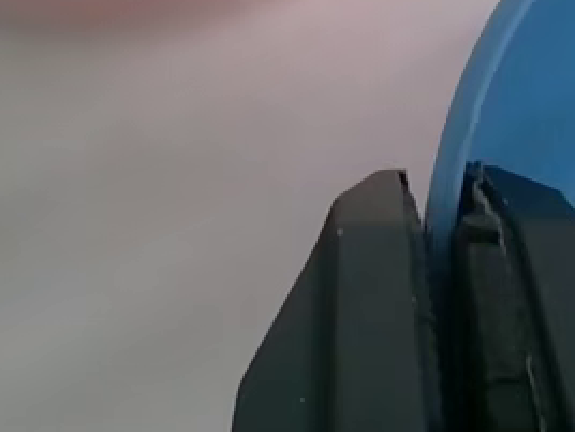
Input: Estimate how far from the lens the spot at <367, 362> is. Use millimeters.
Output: 64 millimeters
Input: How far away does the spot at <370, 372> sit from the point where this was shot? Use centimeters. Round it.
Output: 6 centimeters
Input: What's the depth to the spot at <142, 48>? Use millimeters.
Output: 199 millimeters
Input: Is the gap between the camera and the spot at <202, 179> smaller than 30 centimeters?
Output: Yes
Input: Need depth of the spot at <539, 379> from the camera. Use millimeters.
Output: 63 millimeters
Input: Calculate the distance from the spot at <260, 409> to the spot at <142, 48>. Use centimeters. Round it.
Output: 15 centimeters
